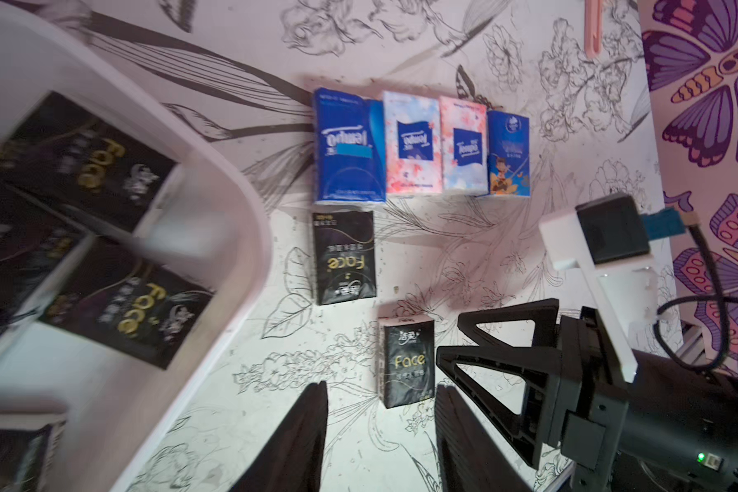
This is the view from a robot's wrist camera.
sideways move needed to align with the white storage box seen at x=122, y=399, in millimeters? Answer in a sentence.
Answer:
In the left-right direction, the white storage box seen at x=122, y=399 is displaced from the claw by 155mm left.
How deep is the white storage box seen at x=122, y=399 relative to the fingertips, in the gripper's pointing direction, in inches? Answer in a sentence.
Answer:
The fingertips would draw even with the white storage box seen at x=122, y=399 after a forward move of 1.8in.
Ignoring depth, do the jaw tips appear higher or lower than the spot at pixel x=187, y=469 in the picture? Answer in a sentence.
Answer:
The jaw tips are higher in the picture.
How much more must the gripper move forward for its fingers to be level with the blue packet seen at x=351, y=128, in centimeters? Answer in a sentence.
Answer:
Projected onto the approach axis, the distance from the fingertips to the blue packet seen at x=351, y=128 comes to 14.5cm.
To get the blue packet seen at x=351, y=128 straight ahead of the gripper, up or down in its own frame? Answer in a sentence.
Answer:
In the gripper's frame, pointing straight at the blue packet seen at x=351, y=128 requires the gripper to move up.
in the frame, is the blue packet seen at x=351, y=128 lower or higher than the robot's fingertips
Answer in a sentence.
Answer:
The blue packet seen at x=351, y=128 is higher in the frame.
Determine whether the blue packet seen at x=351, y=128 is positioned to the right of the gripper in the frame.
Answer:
no
